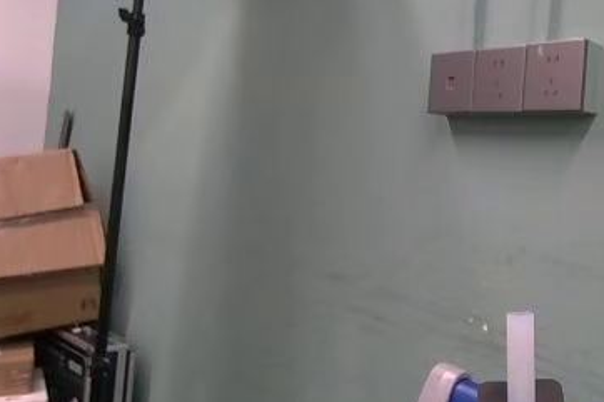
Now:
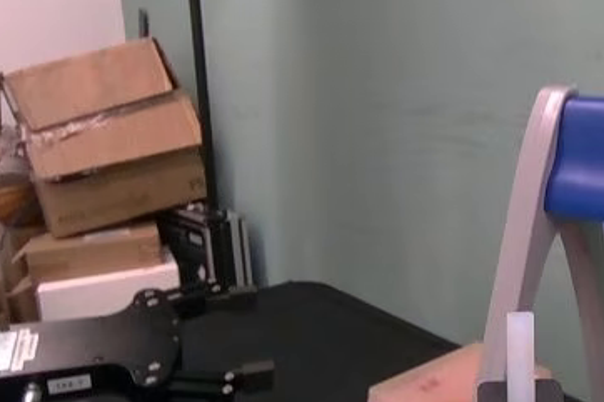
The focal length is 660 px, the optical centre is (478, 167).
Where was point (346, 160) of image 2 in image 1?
[252, 310]
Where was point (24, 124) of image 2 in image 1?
out of view
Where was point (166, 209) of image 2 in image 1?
[48, 329]
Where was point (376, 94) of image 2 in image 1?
[293, 251]
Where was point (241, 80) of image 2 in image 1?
[158, 206]
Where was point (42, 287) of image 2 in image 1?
out of view
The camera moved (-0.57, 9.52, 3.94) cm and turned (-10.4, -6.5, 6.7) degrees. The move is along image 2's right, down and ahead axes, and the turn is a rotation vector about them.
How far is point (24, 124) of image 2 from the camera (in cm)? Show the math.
Same point in image 1: out of view, so can't triangulate
Depth ≈ 156.8 cm
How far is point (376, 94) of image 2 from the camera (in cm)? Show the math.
Same point in image 1: (293, 251)
Lens distortion: small
Without the rotation = (293, 251) rotated by (10.4, 6.5, -6.7) degrees = (377, 146)
Shift in y = 146 - 94 = 52 px
Pixels from centre = 146 - 167 = -21 px
Depth = (focal length · move down - pixels from centre · move ahead) / shift = (660 · 9.52 - (-21) · 3.94) / 52 = (6283.2 - (-82.74)) / 52 = 6365.94 / 52 = 122.4 cm
